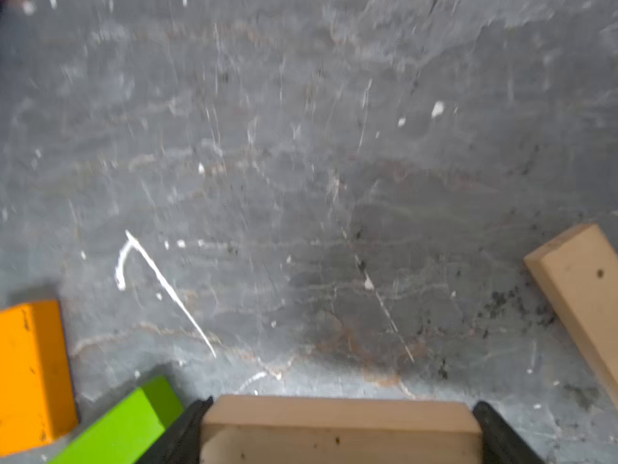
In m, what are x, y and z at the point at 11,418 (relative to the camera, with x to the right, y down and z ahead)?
(-0.130, 0.077, 0.156)

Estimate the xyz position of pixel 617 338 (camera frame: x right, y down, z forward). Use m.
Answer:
(0.113, 0.037, 0.105)

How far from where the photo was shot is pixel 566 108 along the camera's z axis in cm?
12.4

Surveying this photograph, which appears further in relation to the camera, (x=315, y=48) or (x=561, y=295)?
(x=315, y=48)

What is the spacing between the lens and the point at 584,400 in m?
0.118

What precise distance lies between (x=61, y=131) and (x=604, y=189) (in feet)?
0.834

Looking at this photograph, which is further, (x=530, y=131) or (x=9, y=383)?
(x=9, y=383)

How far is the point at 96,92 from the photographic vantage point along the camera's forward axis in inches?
6.82

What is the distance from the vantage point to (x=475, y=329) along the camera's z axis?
128mm

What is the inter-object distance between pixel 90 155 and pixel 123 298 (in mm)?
69

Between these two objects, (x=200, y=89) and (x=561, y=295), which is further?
(x=200, y=89)

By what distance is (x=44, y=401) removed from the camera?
154 millimetres

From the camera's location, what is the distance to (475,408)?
0.087 metres

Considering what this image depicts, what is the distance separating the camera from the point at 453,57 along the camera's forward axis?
0.446 ft

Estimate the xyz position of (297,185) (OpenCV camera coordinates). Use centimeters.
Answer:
(-0.5, -2.0, 14.8)

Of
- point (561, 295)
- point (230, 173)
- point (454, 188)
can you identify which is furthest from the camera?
point (230, 173)

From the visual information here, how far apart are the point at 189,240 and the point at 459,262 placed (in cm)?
12.3

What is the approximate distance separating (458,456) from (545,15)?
16.4cm

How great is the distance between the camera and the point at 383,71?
0.142 metres

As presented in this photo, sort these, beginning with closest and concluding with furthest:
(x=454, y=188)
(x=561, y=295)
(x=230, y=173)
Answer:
(x=561, y=295)
(x=454, y=188)
(x=230, y=173)

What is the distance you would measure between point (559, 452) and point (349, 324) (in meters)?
0.098

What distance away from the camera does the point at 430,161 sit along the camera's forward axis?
0.445 ft

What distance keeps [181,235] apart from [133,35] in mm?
98
